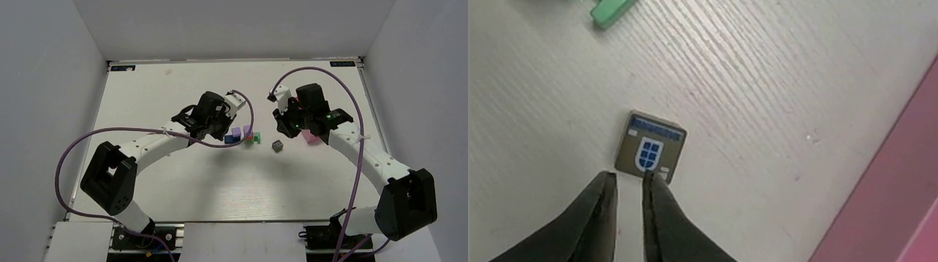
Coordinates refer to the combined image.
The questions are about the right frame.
### How far sideways must you move the gripper to be aligned with the dark grey block at x=656, y=145?
Right 8 mm.

### The dark grey block at x=656, y=145 — how far ahead of the fingertips along the approach axis?
A) 145 mm
B) 75 mm
B

